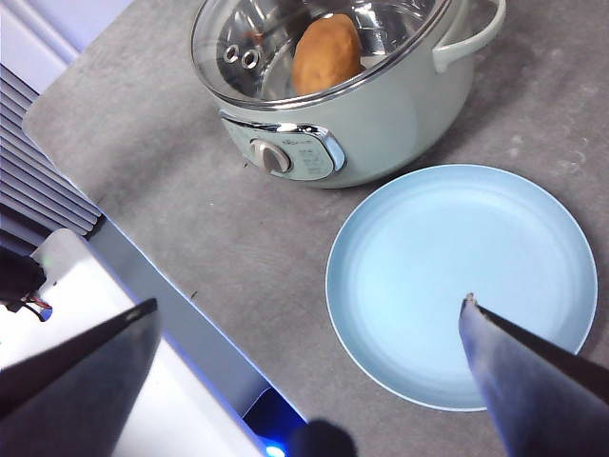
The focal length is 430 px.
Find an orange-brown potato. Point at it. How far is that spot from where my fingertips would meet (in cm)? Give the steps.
Where the fingertips would meet: at (311, 310), depth ≈ 13.4 cm
Orange-brown potato: at (326, 57), depth ≈ 37.6 cm
Forward = object depth - fingertip depth = 37.6 - 13.4 = 24.2 cm
Right of the fingertips ≈ 1.3 cm
Down from the fingertips ≈ -17.4 cm
Distance = √(forward² + right² + down²) = √(24.2² + 1.3² + (-17.4)²) = 29.8 cm
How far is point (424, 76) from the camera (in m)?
0.326
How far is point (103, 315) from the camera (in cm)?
47.1
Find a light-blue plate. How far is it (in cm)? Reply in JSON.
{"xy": [444, 232], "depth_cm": 37.0}
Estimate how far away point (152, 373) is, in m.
0.415
